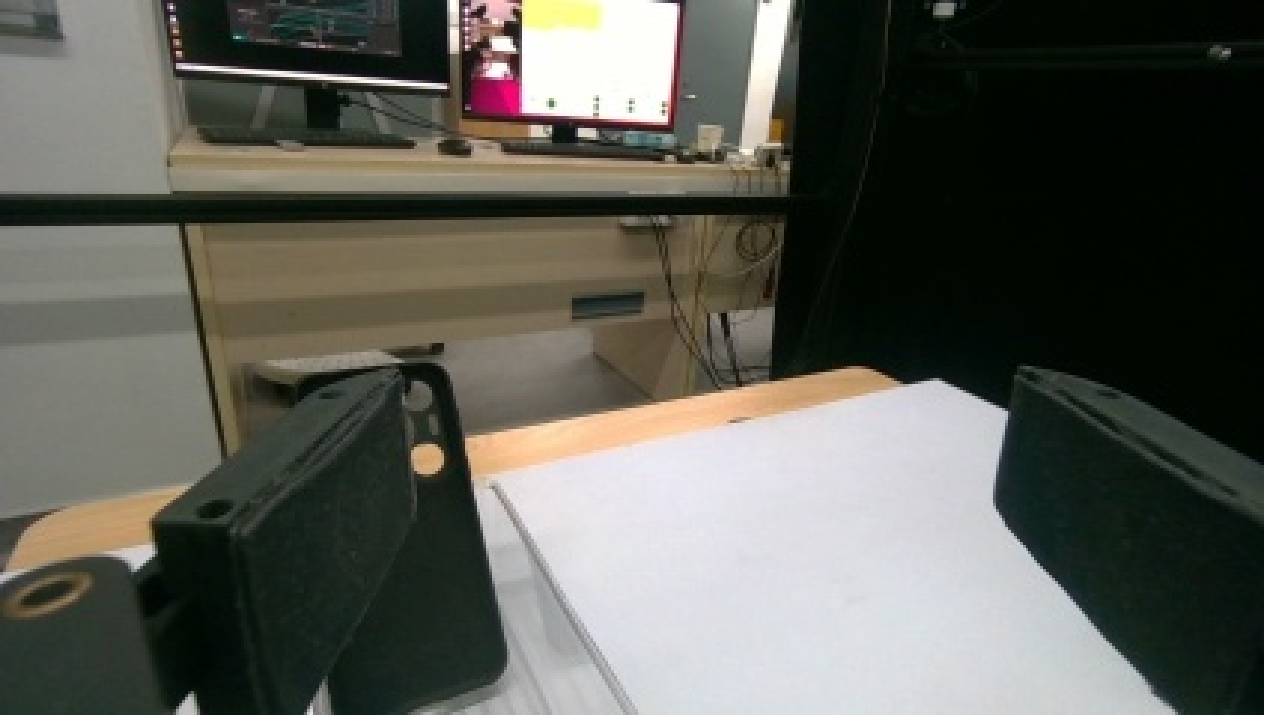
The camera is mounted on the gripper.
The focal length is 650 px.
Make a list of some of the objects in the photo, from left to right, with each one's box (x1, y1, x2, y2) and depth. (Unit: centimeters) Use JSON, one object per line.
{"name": "wooden desk", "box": [9, 369, 897, 569], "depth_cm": 42.0}
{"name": "computer monitor", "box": [161, 0, 450, 128], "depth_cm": 153.1}
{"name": "wooden desk", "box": [170, 134, 784, 453], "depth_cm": 131.5}
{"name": "black keyboard", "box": [197, 125, 417, 149], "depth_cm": 136.0}
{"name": "black phone case", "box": [328, 363, 507, 715], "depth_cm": 30.5}
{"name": "computer monitor", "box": [459, 0, 686, 143], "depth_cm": 176.9}
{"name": "black keyboard", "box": [501, 140, 665, 161], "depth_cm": 164.7}

